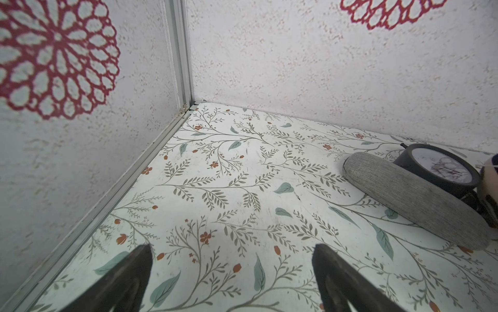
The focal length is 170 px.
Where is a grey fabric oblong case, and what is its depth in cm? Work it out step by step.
Position in the image: (415, 205)
Edge pixels: (407, 219), (428, 182)
Span in pixels = √((428 − 407)² + (219 − 182)²) = 43 px
True span ≈ 5.2 cm
Depth = focal length × true span ÷ span in pixels = 170 × 5.2 ÷ 43 = 20.6 cm
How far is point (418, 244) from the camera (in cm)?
20.7
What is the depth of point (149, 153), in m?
0.346
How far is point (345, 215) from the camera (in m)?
0.232
